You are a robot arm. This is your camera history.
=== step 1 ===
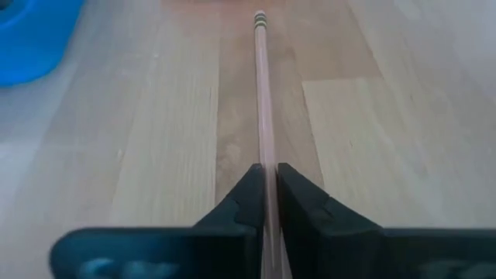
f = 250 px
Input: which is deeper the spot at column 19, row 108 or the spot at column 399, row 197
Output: The spot at column 19, row 108
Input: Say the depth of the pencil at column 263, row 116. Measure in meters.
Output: 0.105 m
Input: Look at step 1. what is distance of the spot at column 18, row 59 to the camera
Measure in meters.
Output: 0.129 m
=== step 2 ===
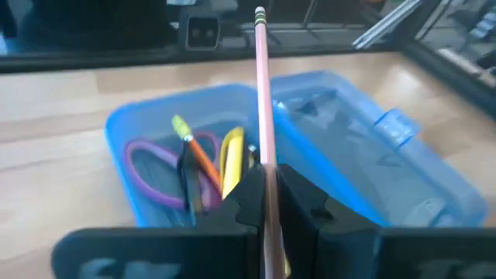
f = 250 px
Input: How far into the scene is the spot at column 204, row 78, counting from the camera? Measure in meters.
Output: 0.305 m
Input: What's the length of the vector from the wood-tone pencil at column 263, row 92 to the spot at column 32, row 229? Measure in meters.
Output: 0.166 m
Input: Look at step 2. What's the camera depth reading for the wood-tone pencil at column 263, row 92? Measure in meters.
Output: 0.118 m
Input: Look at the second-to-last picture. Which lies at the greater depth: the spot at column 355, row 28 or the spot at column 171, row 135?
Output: The spot at column 355, row 28
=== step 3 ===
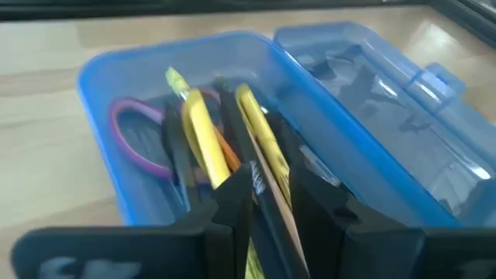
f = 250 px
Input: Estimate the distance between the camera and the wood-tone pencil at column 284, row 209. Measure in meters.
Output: 0.130 m
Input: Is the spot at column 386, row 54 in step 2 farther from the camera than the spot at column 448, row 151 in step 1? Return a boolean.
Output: True
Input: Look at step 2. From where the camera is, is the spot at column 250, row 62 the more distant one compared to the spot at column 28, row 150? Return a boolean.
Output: True
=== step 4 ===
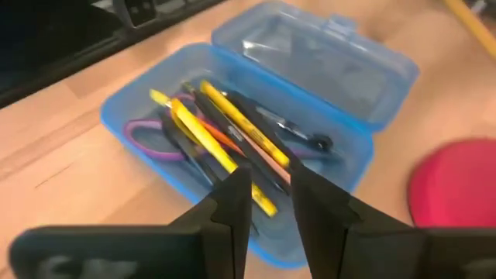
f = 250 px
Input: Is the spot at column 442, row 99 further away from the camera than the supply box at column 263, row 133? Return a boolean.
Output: True
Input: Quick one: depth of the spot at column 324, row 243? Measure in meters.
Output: 0.071 m
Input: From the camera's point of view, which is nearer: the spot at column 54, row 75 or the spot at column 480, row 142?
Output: The spot at column 480, row 142
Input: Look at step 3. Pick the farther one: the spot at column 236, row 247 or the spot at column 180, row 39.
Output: The spot at column 180, row 39
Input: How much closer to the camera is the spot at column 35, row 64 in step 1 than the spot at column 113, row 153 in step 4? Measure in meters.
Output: 0.103 m
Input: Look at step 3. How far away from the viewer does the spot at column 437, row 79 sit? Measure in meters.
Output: 0.237 m
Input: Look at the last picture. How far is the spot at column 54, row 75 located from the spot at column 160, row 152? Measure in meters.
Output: 0.185 m
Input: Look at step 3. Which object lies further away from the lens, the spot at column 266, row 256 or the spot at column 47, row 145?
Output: The spot at column 47, row 145
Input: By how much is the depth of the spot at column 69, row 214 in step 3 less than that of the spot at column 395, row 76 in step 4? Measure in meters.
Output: 0.167 m
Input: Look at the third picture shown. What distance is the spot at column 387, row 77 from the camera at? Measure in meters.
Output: 0.265 m
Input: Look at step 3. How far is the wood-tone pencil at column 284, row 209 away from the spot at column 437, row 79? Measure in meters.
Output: 0.215 m
